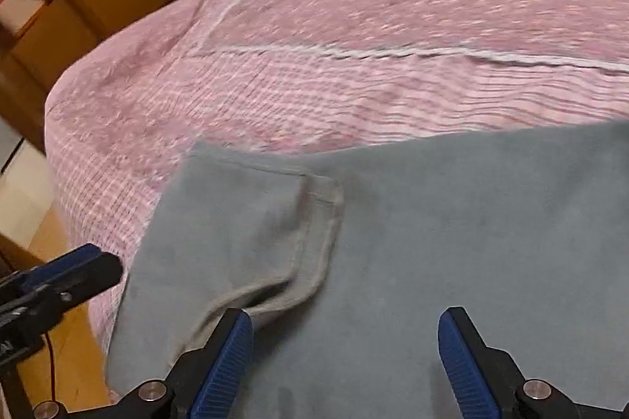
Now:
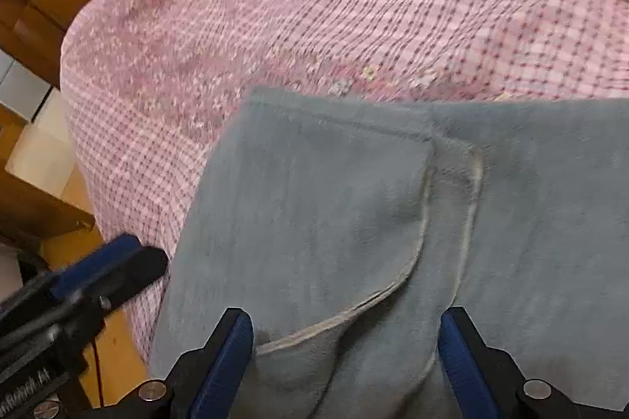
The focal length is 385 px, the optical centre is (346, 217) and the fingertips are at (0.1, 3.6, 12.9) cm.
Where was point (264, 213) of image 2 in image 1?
[200, 242]
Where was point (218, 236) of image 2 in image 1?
[167, 262]
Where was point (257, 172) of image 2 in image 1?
[196, 210]
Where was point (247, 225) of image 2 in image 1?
[187, 252]
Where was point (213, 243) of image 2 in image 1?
[163, 267]
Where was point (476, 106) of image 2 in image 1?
[339, 151]
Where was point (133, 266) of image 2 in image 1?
[92, 267]
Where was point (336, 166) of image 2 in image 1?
[246, 201]
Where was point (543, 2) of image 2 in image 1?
[405, 74]
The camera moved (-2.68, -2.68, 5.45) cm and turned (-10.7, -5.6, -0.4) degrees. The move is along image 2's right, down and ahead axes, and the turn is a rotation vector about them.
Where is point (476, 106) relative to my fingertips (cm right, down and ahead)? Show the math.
Match in image 1: (339, 151)
Lens distortion: too large to triangulate
Depth by eye ≈ 11.2 cm
Right of the camera ≈ 4.1 cm
Down from the camera ≈ -3.5 cm
From the fingertips = (right, down, depth) - fingertips = (4.1, -3.5, 11.2) - (0.1, 3.6, 12.9) = (4.0, -7.1, -1.7) cm
Would closing now pinch that exact spot? no
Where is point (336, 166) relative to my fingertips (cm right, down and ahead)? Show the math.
Match in image 1: (246, 201)
Lens distortion: small
Without the rotation = (246, 201) rotated by (10.7, 5.6, 0.4) degrees = (284, 128)
Parallax in x = 284 - 336 = -52 px
Pixels from centre = 284 - 346 = -62 px
Depth = (focal length × move right - pixels from centre × move ahead) / parallax = (385 × (-2.68) - (-62) × 5.45) / (-52) = (-1031.8 - (-337.9)) / (-52) = -693.9 / (-52) = 13.3 cm
Right of the camera = (x - centre x) × depth / focal length = (336 - 346) × 13.3 / 385 = -0.3 cm
Down from the camera = (y - centre y) × depth / focal length = (166 - 217) × 13.3 / 385 = -1.8 cm
From the fingertips = (right, down, depth) - fingertips = (-0.3, -1.8, 13.3) - (0.1, 3.6, 12.9) = (-0.4, -5.4, 0.4) cm
Would closing now pinch that exact spot? no
